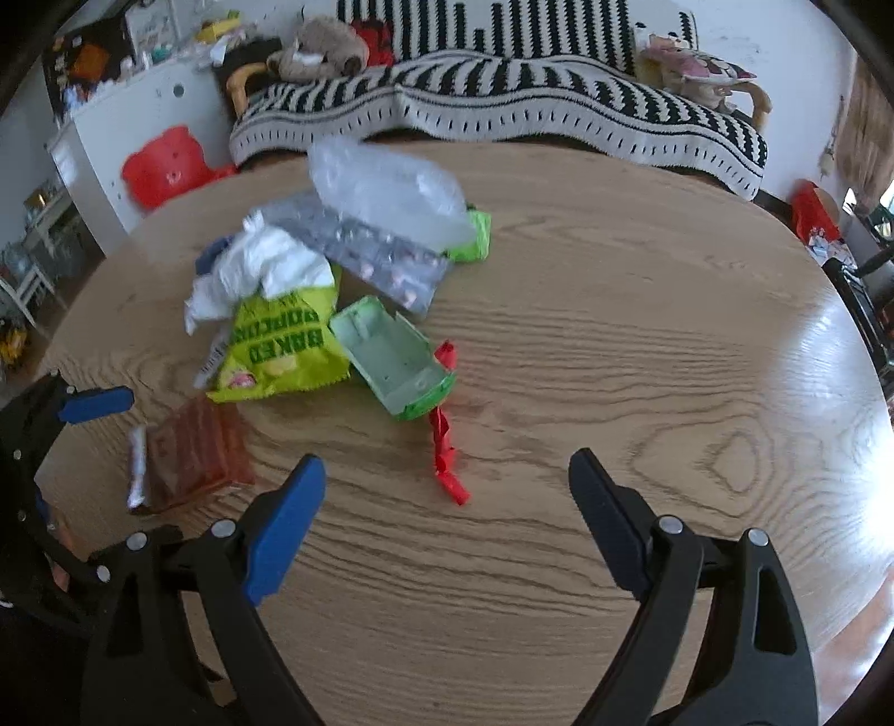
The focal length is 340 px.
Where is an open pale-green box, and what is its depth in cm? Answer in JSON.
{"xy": [391, 358], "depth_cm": 16.4}
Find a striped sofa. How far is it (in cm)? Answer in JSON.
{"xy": [503, 95], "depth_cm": 63.1}
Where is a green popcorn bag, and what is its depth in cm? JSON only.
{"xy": [280, 352], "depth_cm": 15.1}
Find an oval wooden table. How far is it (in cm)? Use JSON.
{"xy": [671, 335], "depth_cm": 18.8}
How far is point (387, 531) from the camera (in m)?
0.140
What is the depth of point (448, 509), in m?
0.144
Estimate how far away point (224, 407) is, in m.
0.158
